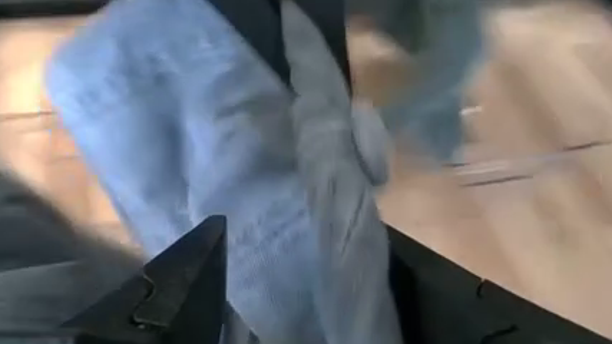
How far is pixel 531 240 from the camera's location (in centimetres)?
39.4

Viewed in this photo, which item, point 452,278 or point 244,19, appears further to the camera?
point 244,19

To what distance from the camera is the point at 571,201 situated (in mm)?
427

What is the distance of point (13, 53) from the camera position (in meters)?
0.390

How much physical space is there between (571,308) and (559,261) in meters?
0.038

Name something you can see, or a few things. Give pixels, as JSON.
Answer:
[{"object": "grey hat", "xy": [273, 215]}]

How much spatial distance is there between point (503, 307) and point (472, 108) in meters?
0.428

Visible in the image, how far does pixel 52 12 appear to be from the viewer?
422mm

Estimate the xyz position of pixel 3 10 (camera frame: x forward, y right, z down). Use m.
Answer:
(0.407, -0.285, -0.152)

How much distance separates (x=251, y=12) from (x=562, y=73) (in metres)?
0.518

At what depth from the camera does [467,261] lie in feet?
1.215

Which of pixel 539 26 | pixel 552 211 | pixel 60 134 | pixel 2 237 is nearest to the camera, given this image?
pixel 2 237

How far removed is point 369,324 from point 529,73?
0.506m

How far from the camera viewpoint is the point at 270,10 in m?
0.104

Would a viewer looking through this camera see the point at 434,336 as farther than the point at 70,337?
Yes

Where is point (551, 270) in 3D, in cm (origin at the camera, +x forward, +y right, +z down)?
(38.2, 19.0, 7.7)

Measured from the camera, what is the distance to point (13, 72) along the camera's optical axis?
37.9cm

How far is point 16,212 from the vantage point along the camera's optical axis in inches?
7.13
